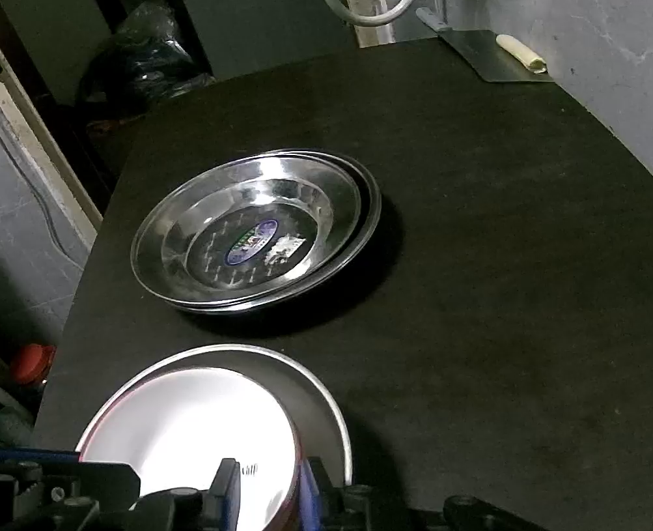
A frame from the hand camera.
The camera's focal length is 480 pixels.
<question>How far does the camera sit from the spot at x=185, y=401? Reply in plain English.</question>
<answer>The camera is 17.2 cm from the spot at x=185, y=401.</answer>
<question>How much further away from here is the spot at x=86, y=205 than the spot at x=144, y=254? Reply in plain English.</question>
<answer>The gap is 71.2 cm.</answer>
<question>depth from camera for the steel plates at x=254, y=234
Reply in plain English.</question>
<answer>Maybe 33.8 cm.</answer>
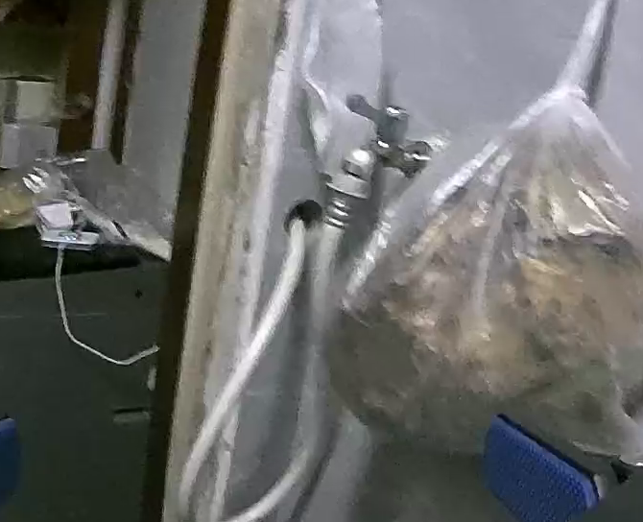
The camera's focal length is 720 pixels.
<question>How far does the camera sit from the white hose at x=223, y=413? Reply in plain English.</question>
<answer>The camera is 73.2 cm from the white hose at x=223, y=413.</answer>
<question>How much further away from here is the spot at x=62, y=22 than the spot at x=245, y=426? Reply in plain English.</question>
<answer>The gap is 83.5 cm.</answer>
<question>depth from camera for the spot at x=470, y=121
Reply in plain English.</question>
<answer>Maybe 67.9 cm.</answer>
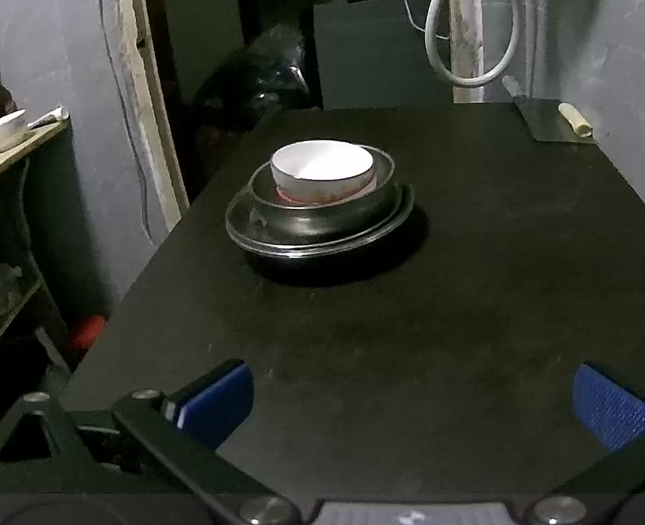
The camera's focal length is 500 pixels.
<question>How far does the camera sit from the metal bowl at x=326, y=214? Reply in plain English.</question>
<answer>The camera is 38.8 cm from the metal bowl at x=326, y=214.</answer>
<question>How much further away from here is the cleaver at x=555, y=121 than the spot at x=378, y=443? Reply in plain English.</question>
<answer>The gap is 35.3 cm.</answer>
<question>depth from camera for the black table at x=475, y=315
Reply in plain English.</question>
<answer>Maybe 33.4 cm.</answer>
